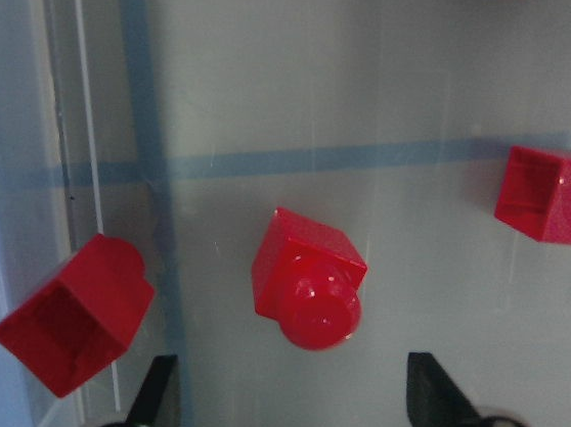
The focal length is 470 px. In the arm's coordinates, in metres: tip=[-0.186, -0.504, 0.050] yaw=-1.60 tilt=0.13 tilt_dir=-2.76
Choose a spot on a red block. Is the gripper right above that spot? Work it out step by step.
Red block: pixel (80, 323)
Where the gripper would land: (277, 305)
Error right in the image ≈ -0.070 m
Error up in the image ≈ 0.019 m, ignoring height (the point only appears below the landing spot because of the viewpoint)
Image right, in the arm's axes = (cos(yaw), sin(yaw)) = (cos(-1.60), sin(-1.60)) = (-0.029, -1.000)
Image up, in the arm's axes = (-sin(yaw), cos(yaw)) = (1.000, -0.029)
Move = error right × image right + error up × image up = -0.070 × (-0.029, -1.000) + 0.019 × (1.000, -0.029) = (0.021, 0.069) m
New position = tip + move = (-0.186, -0.504) + (0.021, 0.069) = (-0.165, -0.435) m
Distance to move = √(0.021² + 0.069²) = 0.072 m
Lined up (within 0.02 m)? 0.072 ≥ 0.02, so no
